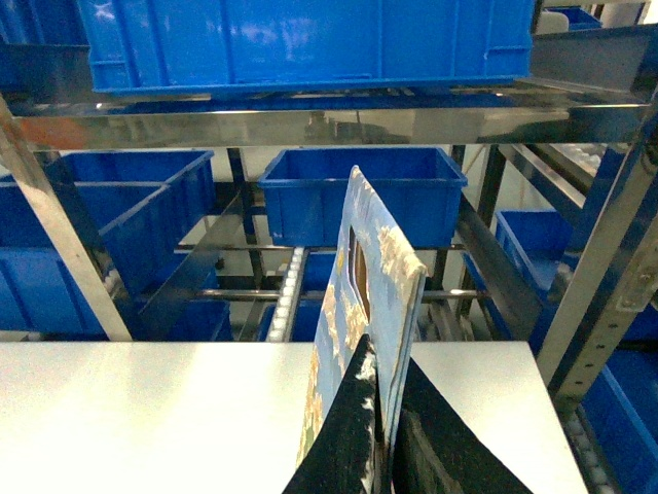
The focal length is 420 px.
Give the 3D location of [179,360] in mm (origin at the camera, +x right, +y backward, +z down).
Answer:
(-239, -608, 153)

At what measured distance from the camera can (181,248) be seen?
3.477 feet

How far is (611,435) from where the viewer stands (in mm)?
809

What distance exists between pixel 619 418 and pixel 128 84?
3.185 ft

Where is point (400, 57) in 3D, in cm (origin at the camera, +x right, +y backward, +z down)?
(5.4, -37.7, -18.4)

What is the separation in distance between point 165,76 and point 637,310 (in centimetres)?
64.2

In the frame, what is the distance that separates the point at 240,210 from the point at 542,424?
0.99m

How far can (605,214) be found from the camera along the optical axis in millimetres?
471

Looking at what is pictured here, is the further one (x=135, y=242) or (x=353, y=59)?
(x=135, y=242)

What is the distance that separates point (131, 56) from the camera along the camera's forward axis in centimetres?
38.1

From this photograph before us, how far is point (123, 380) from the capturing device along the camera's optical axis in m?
0.59

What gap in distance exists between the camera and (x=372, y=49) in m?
0.37

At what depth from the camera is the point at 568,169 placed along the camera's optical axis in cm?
84.6

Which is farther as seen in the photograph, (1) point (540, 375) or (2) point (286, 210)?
(2) point (286, 210)

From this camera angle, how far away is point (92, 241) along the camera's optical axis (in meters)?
0.55

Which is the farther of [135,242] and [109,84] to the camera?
[135,242]

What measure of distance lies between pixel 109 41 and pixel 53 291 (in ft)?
1.50

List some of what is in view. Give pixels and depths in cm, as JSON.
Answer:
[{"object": "white table", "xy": [155, 413], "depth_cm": 54.9}, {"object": "flat pale-blue flower gift bag", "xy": [360, 310], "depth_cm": 11.9}]
